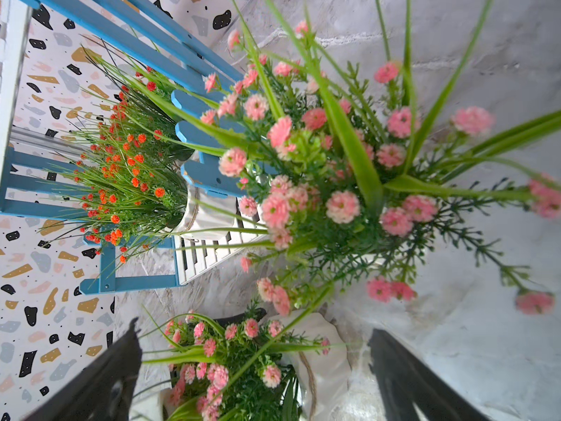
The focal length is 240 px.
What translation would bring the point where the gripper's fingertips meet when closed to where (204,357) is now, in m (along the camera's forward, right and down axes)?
(0.102, -0.056, 0.068)

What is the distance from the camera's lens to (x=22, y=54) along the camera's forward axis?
0.160 meters

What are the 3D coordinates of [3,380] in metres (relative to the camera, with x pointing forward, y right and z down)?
(0.512, -0.684, 0.392)

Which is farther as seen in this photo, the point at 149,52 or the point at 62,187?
the point at 62,187

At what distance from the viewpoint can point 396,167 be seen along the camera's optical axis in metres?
0.107

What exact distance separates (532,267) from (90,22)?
358 mm

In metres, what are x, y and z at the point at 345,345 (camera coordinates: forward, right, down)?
(0.253, 0.066, 0.130)

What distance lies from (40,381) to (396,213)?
0.925 metres

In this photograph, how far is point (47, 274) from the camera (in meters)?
0.620

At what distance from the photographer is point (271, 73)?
137mm

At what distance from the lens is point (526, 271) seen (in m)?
0.187

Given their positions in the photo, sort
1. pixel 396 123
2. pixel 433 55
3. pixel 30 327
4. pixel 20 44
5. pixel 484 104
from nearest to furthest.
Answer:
1. pixel 396 123
2. pixel 20 44
3. pixel 484 104
4. pixel 433 55
5. pixel 30 327

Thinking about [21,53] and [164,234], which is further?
[164,234]

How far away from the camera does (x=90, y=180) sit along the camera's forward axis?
0.309m

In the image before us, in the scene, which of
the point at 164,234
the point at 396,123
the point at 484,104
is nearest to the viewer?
the point at 396,123

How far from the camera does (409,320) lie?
8.83 inches

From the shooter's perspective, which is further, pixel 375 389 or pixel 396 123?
pixel 375 389

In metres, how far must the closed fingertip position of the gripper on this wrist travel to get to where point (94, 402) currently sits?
0.055

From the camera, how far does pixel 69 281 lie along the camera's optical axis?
2.148 ft

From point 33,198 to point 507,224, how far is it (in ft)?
3.300

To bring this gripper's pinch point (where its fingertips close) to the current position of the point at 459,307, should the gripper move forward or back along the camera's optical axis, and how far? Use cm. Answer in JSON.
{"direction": "forward", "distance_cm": 11.0}

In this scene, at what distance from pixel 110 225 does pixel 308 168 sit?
32.3 cm

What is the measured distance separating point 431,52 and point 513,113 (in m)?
0.090

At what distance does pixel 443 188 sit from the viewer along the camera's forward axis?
9.8cm

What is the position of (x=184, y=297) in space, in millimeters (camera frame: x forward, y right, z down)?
(444, -189, 159)

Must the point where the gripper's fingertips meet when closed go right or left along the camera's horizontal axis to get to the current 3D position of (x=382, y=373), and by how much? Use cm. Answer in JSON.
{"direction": "right", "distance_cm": 4.7}

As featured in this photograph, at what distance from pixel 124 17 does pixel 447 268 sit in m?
0.344
